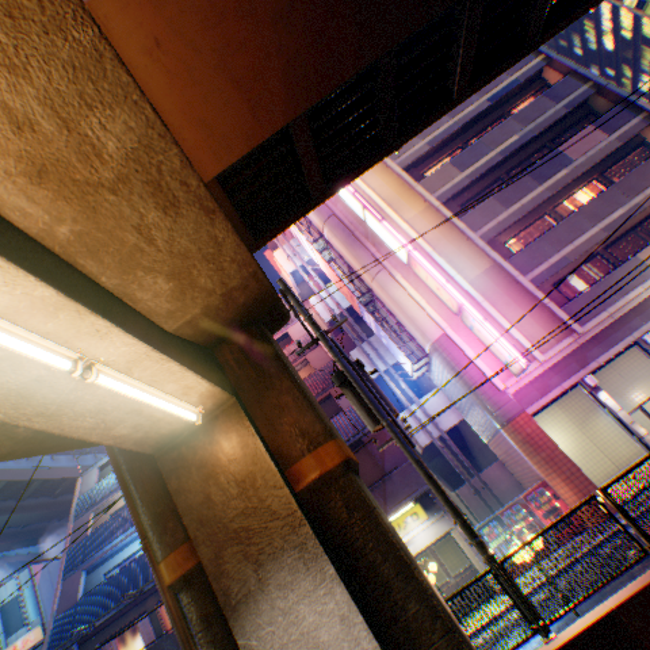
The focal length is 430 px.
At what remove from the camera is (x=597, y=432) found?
24.1 m

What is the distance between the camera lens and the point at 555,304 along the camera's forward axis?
818 inches

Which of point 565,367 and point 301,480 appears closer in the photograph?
point 301,480

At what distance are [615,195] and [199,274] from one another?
72.7ft

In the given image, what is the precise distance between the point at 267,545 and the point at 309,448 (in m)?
1.39

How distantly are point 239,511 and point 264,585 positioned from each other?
964 mm

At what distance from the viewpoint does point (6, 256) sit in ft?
9.39

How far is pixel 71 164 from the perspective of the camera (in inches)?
128

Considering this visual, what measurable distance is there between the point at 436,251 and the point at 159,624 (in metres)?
21.2

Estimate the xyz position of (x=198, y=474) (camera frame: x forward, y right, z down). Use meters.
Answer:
(6.14, -1.85, 2.18)

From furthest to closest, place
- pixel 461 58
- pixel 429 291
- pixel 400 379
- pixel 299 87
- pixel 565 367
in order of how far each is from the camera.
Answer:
1. pixel 400 379
2. pixel 429 291
3. pixel 565 367
4. pixel 461 58
5. pixel 299 87

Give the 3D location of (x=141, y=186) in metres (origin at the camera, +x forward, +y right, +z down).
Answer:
(3.75, -1.63, -1.22)

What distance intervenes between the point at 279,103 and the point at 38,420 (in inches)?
170

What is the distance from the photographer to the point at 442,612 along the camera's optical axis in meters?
5.41

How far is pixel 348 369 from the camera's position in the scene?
997 centimetres

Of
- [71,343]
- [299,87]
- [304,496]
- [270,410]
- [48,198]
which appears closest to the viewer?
[48,198]

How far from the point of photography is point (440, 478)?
1022 inches

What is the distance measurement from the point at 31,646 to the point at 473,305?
2689cm

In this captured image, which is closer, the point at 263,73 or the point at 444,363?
the point at 263,73

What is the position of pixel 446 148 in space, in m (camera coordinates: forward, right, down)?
(25.55, 6.83, -10.04)

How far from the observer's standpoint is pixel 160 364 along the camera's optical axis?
4779 millimetres

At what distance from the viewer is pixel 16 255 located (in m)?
3.02
